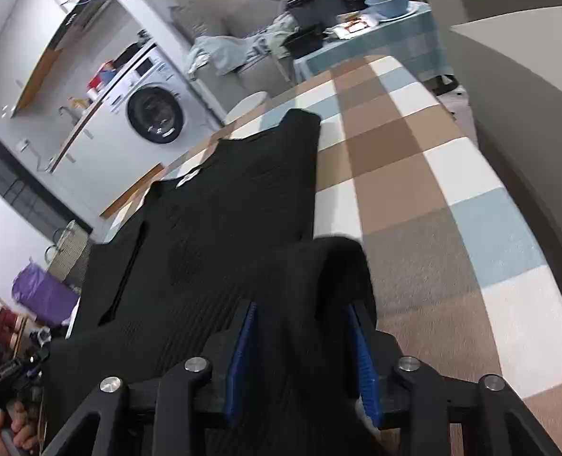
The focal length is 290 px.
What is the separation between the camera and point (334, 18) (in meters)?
1.024

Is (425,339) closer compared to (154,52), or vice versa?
(425,339)

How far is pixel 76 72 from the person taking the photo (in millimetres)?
2227

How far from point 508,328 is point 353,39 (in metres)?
1.098

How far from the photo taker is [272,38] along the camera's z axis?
143.4cm

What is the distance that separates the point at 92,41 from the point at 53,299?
8.130 feet

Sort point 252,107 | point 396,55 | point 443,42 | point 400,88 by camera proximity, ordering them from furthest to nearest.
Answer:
point 252,107
point 396,55
point 443,42
point 400,88

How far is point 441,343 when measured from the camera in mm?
129

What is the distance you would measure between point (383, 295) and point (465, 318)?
0.054 metres

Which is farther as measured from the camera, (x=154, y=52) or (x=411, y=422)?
(x=154, y=52)

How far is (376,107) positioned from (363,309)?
0.890 ft

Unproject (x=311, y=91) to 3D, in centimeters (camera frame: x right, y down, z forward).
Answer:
(4.7, -22.5, 43.9)

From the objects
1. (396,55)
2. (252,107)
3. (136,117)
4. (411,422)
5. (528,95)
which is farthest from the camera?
(136,117)

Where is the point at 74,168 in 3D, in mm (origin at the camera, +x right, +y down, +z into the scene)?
(-2262, -661, 2546)

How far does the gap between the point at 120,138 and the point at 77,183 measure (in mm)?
997

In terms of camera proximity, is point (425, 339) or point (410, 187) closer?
point (425, 339)

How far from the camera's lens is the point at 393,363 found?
0.249 feet

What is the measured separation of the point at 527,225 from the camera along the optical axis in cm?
13.3

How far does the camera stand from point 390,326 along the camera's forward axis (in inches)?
6.02

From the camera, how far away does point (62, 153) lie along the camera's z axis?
7.915 ft

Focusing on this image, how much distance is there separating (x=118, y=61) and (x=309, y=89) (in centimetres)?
230.4

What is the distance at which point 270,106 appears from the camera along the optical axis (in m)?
0.499

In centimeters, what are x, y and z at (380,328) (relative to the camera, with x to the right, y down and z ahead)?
(5.8, 5.9, 15.6)
